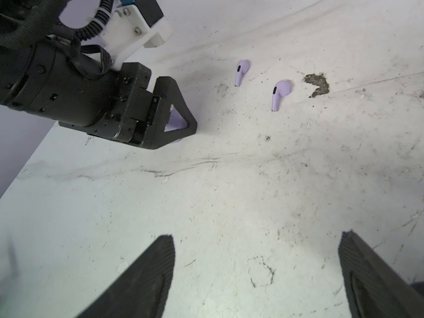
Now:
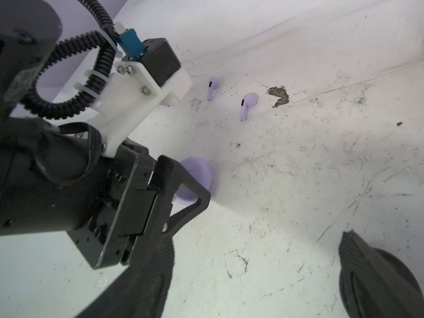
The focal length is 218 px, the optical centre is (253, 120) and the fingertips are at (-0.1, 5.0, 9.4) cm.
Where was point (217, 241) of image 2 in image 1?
[241, 243]
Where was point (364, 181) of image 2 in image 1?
out of view
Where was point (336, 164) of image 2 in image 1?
[388, 170]
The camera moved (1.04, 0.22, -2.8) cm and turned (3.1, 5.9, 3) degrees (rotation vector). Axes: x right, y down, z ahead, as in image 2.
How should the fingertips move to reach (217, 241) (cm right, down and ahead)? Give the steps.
In image 1: (241, 243)
Lens distortion: small
Corrected for the turn = (241, 243) rotated by (-3.1, -5.9, -3) degrees = (225, 261)
Disparity in y = 261 − 241 = 20 px
Pixels from centre = 261 − 120 = 141 px
Depth = (focal length × move down − pixels from centre × move ahead) ÷ disparity = (218 × 0.22 − 141 × (-2.8)) ÷ 20 = (47.96 − (-394.8)) ÷ 20 = 442.76 ÷ 20 = 22.1 cm
Right of the camera ≈ -3.7 cm
Down from the camera ≈ 11.6 cm
Offset = (right, down, depth) − fingertips = (-3.7, 11.6, 22.1) − (-0.1, 5.0, 9.4) = (-3.6, 6.6, 12.7) cm
Between the fingers? no
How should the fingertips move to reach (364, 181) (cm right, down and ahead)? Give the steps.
In image 1: out of view, so can't triangulate
Estimated depth ≈ 18.8 cm
Right of the camera ≈ 9.6 cm
Down from the camera ≈ 5.0 cm
Offset = (right, down, depth) − fingertips = (9.6, 5.0, 18.8) − (-0.1, 5.0, 9.4) = (9.7, 0.0, 9.4) cm
Between the fingers? no
